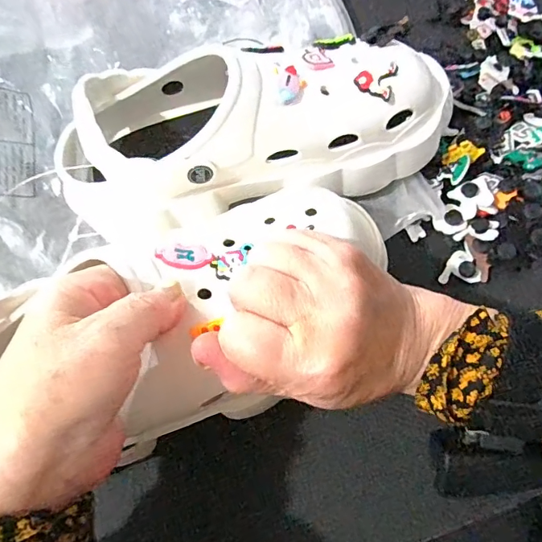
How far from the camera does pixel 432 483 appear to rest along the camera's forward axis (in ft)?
0.911

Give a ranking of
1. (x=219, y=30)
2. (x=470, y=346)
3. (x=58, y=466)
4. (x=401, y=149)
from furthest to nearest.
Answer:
(x=219, y=30) → (x=401, y=149) → (x=470, y=346) → (x=58, y=466)

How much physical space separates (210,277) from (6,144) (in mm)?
225

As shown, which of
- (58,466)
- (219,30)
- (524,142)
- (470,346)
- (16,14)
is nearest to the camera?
(58,466)

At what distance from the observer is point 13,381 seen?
0.577 ft

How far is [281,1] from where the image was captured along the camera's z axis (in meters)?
0.439

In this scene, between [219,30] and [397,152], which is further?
[219,30]

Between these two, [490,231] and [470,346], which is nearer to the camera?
[470,346]

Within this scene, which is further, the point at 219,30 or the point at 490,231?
the point at 219,30

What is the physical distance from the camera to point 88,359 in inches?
7.06

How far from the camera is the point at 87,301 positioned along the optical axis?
20.6cm

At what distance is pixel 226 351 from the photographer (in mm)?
195

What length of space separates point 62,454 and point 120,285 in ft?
0.262

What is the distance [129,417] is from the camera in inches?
8.84

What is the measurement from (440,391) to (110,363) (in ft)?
0.491

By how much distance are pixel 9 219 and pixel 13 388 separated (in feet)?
0.734

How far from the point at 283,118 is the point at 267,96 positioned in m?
0.016

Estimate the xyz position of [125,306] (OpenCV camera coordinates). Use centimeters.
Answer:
(-6.3, 1.6, 20.4)

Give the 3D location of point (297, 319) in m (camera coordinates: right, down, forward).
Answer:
(0.011, 0.020, 0.189)

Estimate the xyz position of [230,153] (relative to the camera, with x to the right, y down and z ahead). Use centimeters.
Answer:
(-2.5, -7.2, 28.7)

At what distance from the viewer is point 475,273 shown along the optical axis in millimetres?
321

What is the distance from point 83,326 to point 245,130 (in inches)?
6.00

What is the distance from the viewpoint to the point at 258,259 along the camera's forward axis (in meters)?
0.212
